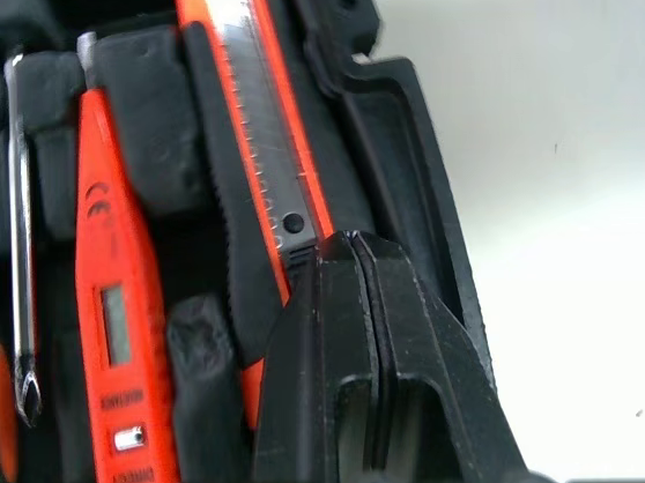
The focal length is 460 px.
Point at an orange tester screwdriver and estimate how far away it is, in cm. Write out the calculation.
Position in the image: (118, 281)
Edge pixels: (77, 272), (156, 263)
Apparent size = √((156 − 77)² + (272 − 263)²) = 80 px
Physical size ≈ 1.7 cm
Distance = focal length × physical size ÷ apparent size = 460 × 1.7 ÷ 80 = 9.8 cm
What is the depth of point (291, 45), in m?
0.116
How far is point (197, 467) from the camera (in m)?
0.090
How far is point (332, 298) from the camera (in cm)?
7.0
